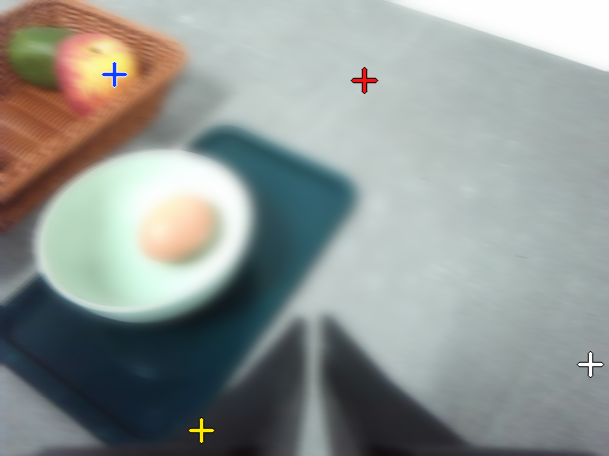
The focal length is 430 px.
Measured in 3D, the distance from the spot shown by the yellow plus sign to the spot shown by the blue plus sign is 372 mm.
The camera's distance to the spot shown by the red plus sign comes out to 496 mm.
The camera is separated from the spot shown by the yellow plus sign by 70 mm.
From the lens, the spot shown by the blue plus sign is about 369 mm away.
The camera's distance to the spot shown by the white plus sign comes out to 305 mm.
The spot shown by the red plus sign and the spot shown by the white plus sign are 355 mm apart.
